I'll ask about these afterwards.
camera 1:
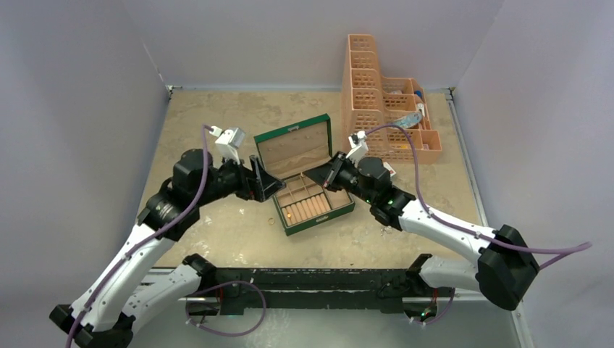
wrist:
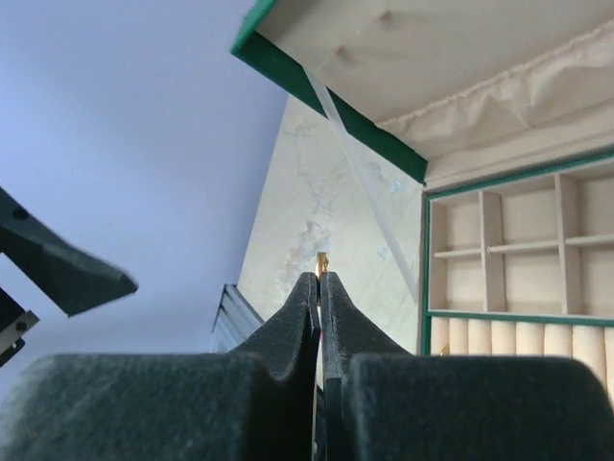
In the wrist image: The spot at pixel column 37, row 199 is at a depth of 60.0 centimetres.
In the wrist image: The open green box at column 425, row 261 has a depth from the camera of 30.4 centimetres.
